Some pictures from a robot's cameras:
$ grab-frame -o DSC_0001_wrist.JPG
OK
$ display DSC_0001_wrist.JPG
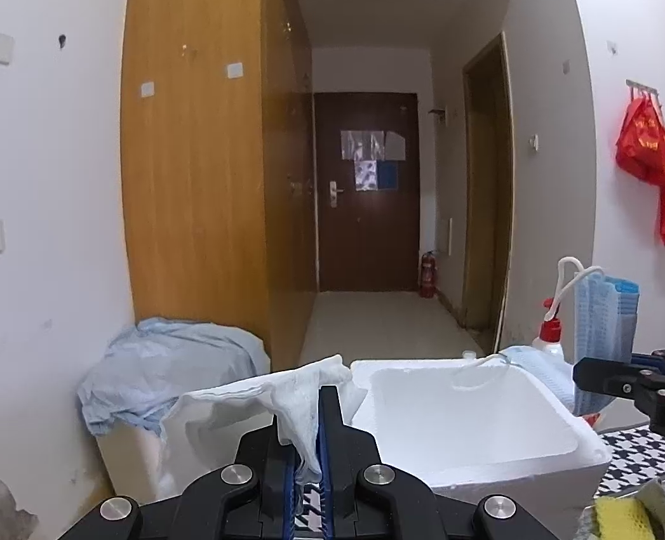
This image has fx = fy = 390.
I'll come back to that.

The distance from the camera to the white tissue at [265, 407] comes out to 101 mm.
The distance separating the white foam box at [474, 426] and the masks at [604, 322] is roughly 217 mm.
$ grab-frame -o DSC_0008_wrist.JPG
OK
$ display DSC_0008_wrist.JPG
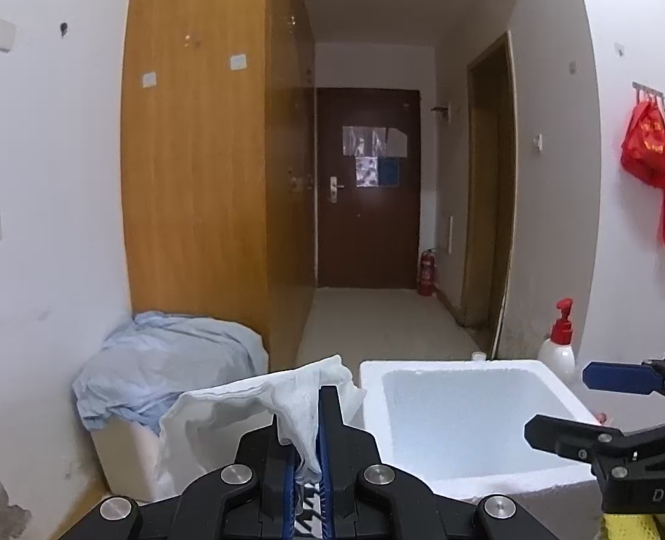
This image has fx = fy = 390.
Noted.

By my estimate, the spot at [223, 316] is 1462 mm from the camera.
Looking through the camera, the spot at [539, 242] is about 1752 mm away.
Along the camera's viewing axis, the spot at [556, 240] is 1583 mm out.
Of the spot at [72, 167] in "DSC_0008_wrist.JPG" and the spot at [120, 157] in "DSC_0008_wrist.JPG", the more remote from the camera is the spot at [120, 157] in "DSC_0008_wrist.JPG".
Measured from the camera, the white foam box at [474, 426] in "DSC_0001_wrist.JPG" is 347 mm away.
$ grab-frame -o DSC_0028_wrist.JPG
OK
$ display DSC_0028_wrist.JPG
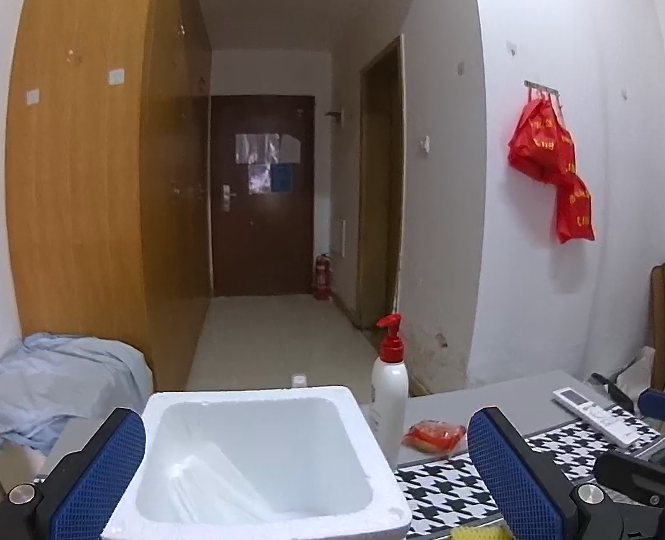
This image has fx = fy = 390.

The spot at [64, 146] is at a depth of 1120 mm.
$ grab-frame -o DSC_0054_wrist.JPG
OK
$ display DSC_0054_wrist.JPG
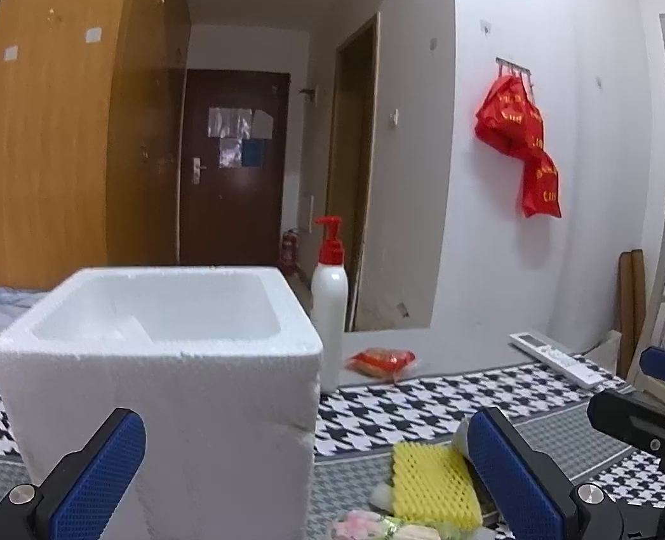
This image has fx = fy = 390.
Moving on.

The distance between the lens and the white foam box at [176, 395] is 166 mm.
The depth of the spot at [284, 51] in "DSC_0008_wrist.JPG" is 1664 mm.
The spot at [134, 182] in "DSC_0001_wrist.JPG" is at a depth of 1371 mm.
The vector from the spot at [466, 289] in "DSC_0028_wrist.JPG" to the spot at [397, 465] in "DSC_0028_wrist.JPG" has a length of 1214 mm.
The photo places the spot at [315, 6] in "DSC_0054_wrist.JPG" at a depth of 2846 mm.
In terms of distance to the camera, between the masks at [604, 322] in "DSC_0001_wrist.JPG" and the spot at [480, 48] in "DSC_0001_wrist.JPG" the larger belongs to the spot at [480, 48] in "DSC_0001_wrist.JPG".
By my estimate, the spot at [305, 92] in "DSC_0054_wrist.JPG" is 3399 mm from the camera.
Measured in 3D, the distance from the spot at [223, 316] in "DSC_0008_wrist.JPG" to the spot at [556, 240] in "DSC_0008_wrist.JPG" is 1487 mm.
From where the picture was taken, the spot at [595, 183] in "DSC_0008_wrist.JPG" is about 1245 mm away.
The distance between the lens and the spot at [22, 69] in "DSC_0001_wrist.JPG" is 736 mm.
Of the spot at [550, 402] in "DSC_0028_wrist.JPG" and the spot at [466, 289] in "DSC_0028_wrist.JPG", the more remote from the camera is the spot at [466, 289] in "DSC_0028_wrist.JPG".
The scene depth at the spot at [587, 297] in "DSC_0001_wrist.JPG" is 181 mm.
